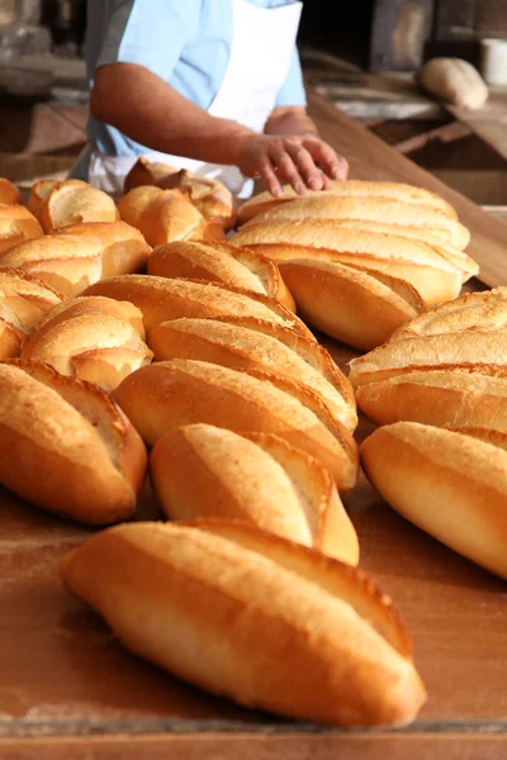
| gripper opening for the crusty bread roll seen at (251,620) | 11.6 centimetres |
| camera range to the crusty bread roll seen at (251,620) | 103.7 centimetres |
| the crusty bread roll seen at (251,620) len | 26.0 centimetres |
